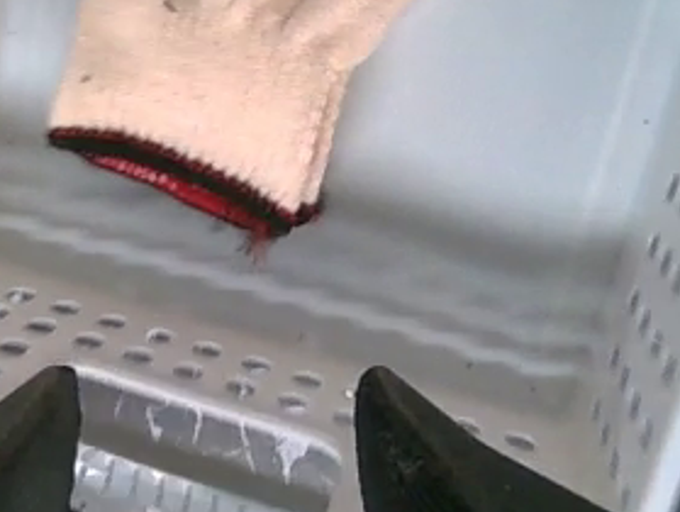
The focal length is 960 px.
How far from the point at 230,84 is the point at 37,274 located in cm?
8.9

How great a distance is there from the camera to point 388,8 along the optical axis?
24.7 centimetres

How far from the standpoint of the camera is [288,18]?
0.243 meters

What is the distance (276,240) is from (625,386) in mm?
104

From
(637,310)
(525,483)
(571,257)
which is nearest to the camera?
(525,483)

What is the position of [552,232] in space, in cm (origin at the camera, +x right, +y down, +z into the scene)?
(5.6, -0.6, 26.4)

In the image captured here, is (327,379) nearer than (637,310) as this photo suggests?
No

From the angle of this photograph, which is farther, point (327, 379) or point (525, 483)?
point (327, 379)

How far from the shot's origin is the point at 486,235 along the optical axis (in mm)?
268

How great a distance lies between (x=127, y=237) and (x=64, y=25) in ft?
0.216

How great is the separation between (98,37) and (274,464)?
11.9 cm

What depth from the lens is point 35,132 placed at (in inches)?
11.20

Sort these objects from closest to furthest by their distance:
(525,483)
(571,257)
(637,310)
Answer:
(525,483) → (637,310) → (571,257)

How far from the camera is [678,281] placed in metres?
0.208

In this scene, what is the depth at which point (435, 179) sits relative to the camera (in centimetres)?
26.6

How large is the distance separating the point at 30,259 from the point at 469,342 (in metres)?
0.134

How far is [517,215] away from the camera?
26.5 centimetres

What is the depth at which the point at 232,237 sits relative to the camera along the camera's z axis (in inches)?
11.08

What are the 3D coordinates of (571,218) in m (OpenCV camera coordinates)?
(0.061, -0.010, 0.262)

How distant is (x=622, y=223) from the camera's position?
26.0 centimetres

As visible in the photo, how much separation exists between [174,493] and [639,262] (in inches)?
4.98

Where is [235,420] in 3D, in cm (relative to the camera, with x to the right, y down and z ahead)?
(-2.7, 4.2, 24.1)
